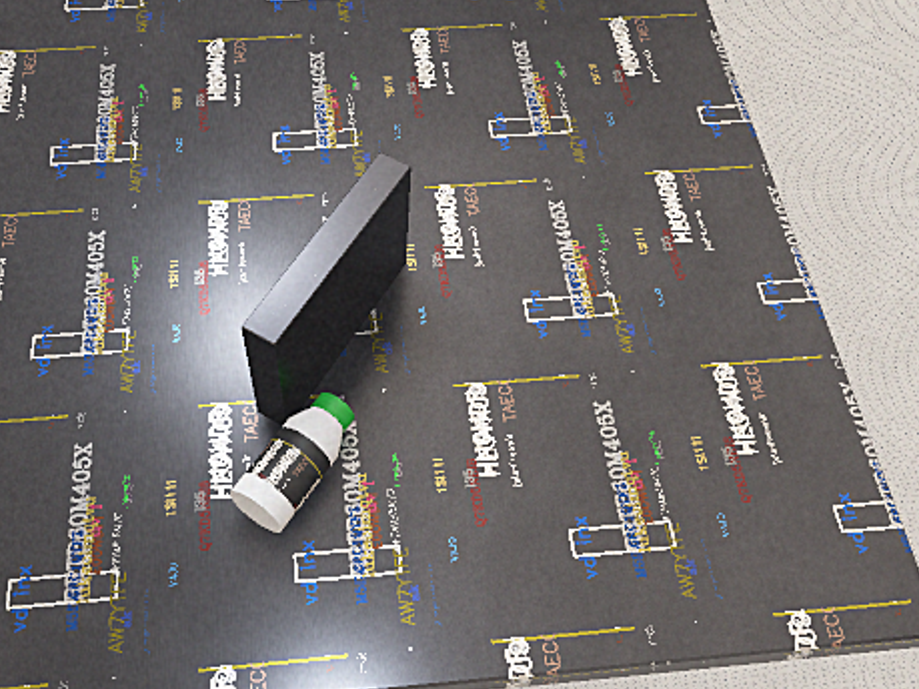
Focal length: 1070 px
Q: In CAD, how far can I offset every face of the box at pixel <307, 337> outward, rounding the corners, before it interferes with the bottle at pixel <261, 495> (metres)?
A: 0.005
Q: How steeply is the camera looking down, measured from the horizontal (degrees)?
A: 59
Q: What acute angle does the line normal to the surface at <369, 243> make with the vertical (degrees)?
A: 90
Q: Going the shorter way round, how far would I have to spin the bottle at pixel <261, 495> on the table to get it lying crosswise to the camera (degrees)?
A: 58
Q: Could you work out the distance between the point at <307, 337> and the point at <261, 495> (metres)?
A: 0.109
